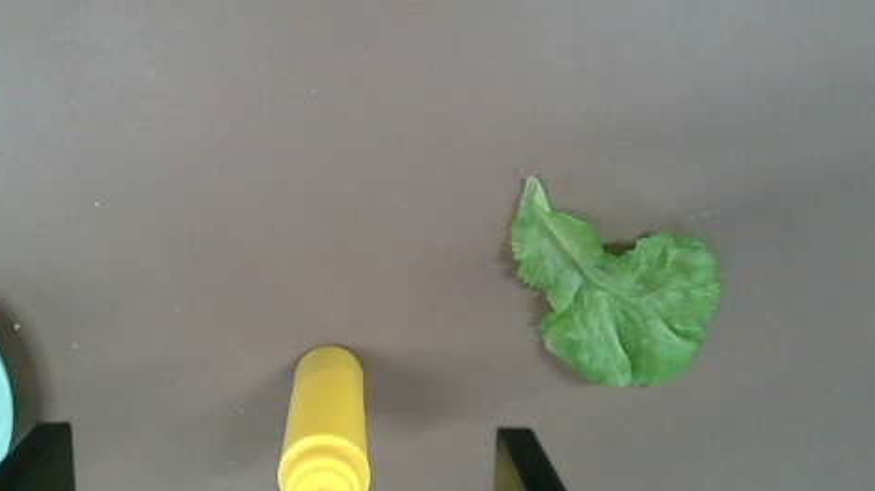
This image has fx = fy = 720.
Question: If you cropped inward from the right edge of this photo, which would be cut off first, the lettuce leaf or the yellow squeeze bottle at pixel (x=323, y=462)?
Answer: The lettuce leaf.

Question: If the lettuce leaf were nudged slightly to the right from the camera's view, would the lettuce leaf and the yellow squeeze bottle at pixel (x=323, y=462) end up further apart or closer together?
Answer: Further apart.

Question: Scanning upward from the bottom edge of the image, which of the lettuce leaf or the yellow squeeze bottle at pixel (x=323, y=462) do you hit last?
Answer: The lettuce leaf.

